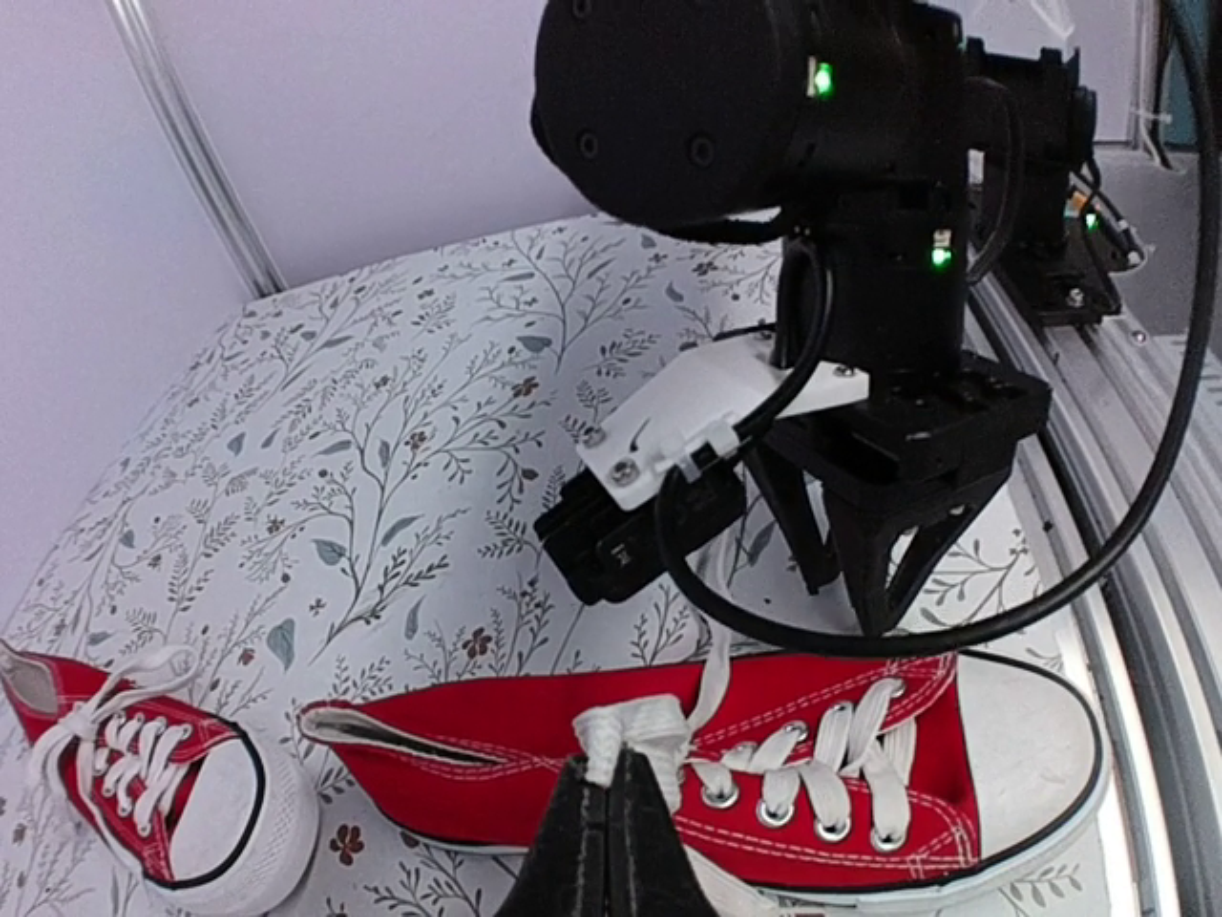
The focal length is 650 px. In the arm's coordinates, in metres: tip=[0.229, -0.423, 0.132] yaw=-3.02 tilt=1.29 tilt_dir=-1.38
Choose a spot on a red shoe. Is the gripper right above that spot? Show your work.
Red shoe: pixel (854, 784)
Where the gripper would land: (702, 893)
Gap right in the picture ~ 0.047 m
Gap up in the picture ~ 0.015 m
Picture right, in the arm's axes = (cos(yaw), sin(yaw)) = (cos(-3.02), sin(-3.02)) = (-0.993, -0.121)
Picture up, in the arm's axes = (-sin(yaw), cos(yaw)) = (0.121, -0.993)
Move = gap right * picture right + gap up * picture up = 0.047 * (-0.993, -0.121) + 0.015 * (0.121, -0.993) = (-0.045, -0.021) m
Goal = tip + move = (0.229, -0.423) + (-0.045, -0.021) = (0.184, -0.444) m
Distance to move = sqrt((-0.045)**2 + (-0.021)**2) = 0.050 m
Lined up (within 0.02 m)? 0.050 >= 0.02, so no
